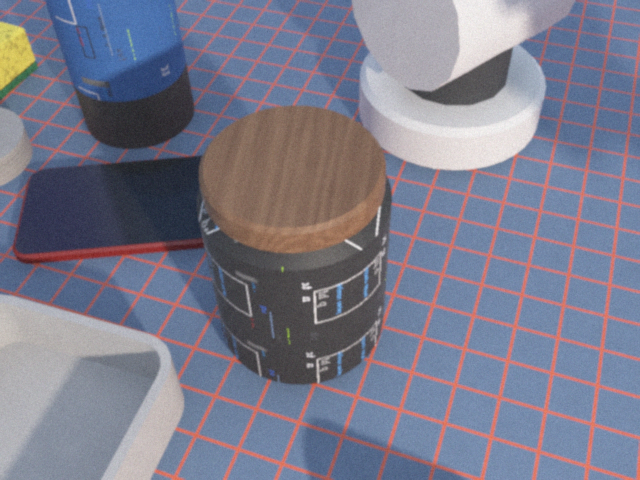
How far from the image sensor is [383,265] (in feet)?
1.120

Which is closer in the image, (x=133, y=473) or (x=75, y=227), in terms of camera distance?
(x=133, y=473)

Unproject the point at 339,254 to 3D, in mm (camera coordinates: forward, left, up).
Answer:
(304, -8, -6)

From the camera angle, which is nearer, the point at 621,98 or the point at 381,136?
the point at 381,136

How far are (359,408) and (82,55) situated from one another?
0.265m

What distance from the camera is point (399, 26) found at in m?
0.429

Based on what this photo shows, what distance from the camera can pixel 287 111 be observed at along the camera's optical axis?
1.107 feet

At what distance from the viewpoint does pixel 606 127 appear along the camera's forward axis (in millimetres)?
502

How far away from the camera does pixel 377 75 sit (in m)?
0.488

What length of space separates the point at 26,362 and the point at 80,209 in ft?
0.345

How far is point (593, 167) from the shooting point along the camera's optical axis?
0.477 m

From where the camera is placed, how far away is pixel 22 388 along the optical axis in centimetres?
37.5

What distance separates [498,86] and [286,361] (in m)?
0.232

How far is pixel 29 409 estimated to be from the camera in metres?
0.367

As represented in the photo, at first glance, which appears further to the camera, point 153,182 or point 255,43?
point 255,43

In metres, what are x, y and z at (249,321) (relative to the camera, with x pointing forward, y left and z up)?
(0.339, 0.032, -0.037)

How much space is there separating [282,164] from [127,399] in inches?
5.84
